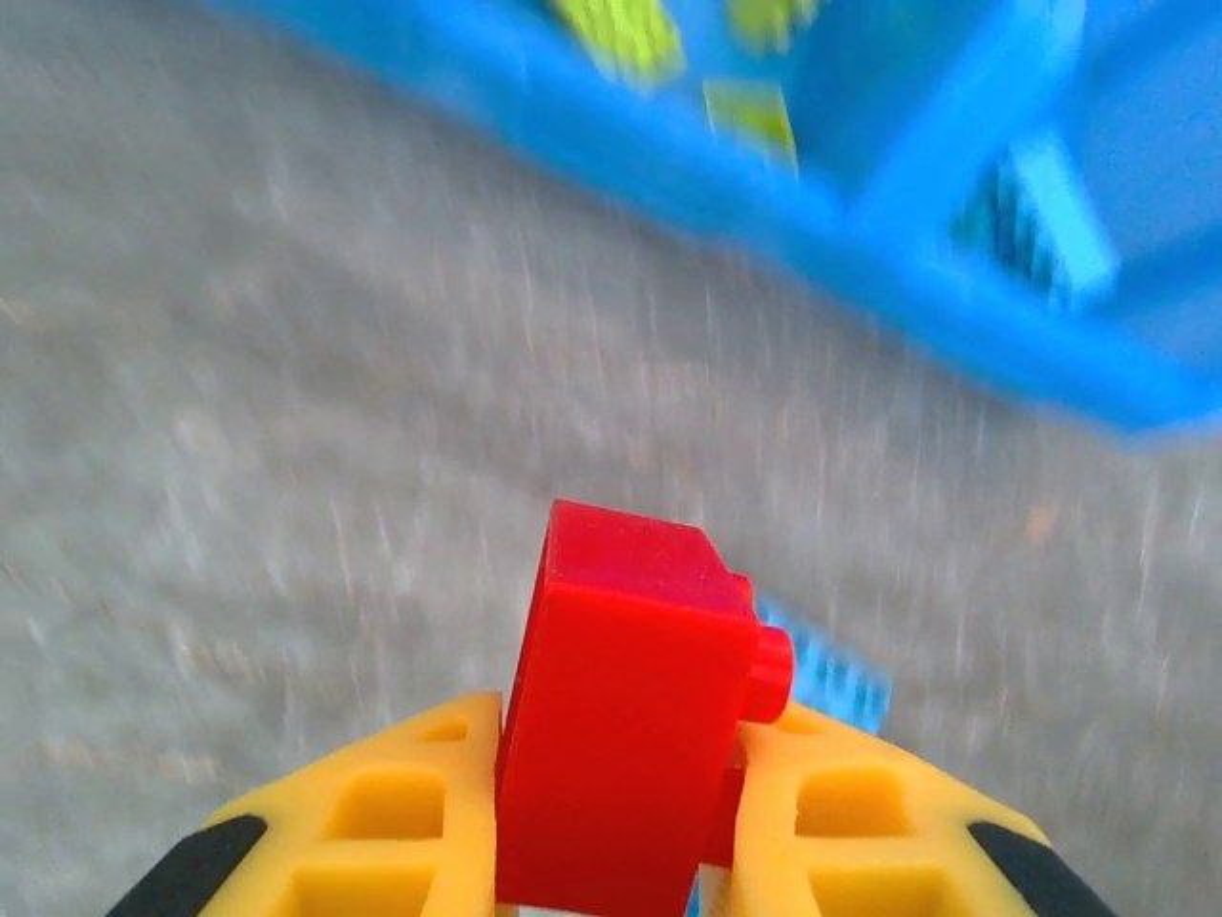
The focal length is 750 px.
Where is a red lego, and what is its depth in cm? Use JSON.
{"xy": [621, 734], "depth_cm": 6.3}
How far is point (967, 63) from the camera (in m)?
0.191
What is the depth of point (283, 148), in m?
0.226
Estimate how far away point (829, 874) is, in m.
0.058
